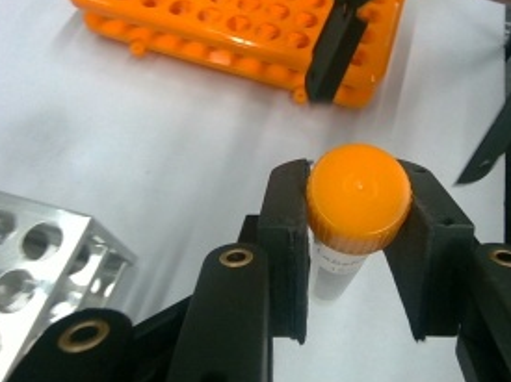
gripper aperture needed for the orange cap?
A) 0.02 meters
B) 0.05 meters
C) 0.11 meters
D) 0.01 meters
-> A) 0.02 meters
